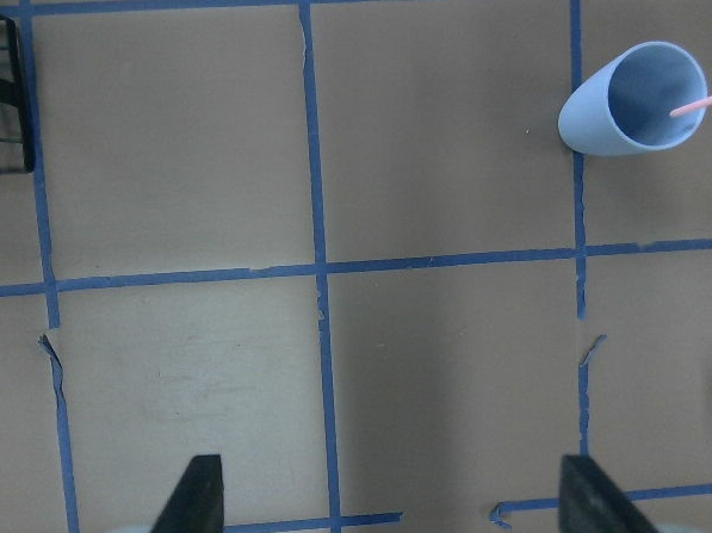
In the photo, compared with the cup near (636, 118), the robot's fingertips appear lower.
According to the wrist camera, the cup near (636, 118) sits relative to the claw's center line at 6.1 inches up.
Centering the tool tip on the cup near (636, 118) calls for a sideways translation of 9.4 inches right.
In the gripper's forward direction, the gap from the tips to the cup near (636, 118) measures 12.9 inches.
